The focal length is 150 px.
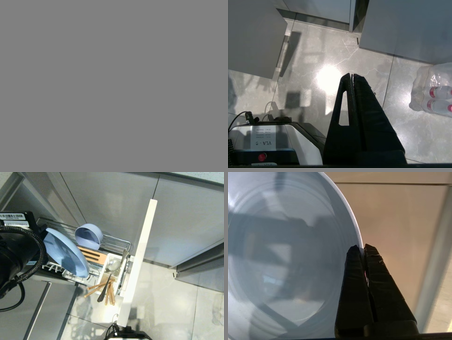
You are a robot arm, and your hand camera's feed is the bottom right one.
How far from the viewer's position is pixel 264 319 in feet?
0.595

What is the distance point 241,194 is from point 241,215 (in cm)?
2.3

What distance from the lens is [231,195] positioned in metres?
0.166

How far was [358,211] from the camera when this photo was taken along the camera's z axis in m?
0.334

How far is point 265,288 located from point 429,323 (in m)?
0.293

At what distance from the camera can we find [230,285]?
185 mm

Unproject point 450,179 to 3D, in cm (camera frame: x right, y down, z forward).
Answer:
(16.0, -11.0, 20.8)

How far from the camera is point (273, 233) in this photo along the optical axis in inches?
6.90

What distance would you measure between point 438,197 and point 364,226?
0.151 meters

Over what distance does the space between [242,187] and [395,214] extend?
0.764 ft

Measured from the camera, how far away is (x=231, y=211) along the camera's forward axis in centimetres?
17.5

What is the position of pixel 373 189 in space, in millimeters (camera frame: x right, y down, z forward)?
(65, -132, 296)

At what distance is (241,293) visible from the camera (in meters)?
0.185

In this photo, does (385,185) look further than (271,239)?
Yes

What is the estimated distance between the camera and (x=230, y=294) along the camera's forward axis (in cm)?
18.3

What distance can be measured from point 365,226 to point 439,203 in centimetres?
14.7

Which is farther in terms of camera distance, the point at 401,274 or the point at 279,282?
the point at 401,274

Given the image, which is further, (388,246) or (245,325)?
(388,246)

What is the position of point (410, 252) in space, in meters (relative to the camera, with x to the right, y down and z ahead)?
(0.132, -0.007, 0.275)

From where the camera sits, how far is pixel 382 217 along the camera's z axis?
0.297m

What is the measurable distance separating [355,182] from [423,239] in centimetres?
18.2
